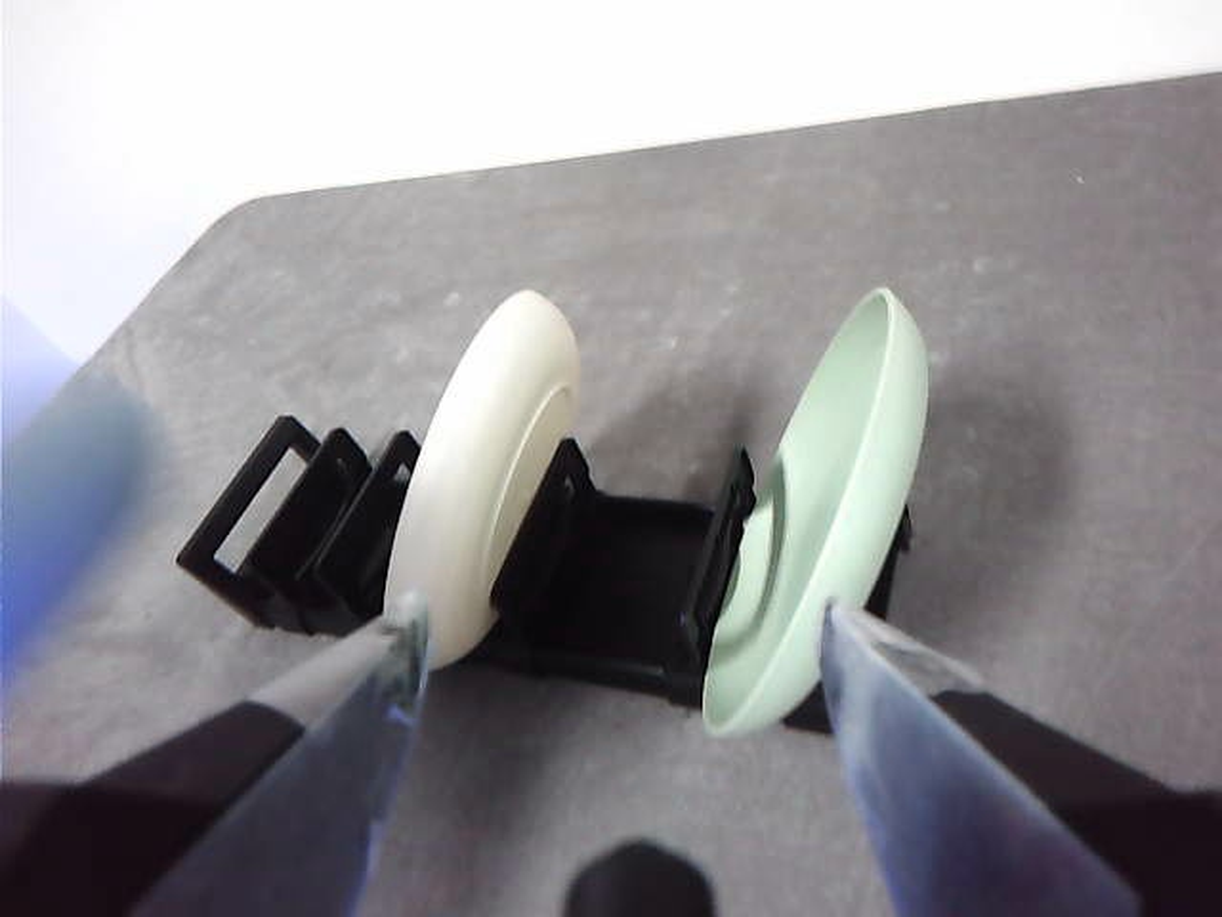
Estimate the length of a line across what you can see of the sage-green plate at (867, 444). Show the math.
True span ~ 16.4 cm
Opposite edges: (734, 734), (910, 317)
Apparent span = sqrt((910 - 734)**2 + (734 - 317)**2) = 453 px
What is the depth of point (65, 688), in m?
0.584
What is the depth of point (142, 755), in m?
0.082
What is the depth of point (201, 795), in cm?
7.5
